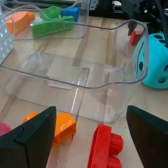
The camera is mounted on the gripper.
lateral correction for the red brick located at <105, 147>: right
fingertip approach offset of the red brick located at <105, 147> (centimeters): 5.4
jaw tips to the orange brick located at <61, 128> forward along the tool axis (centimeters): 7.8
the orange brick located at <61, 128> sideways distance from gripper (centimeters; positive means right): -3.4
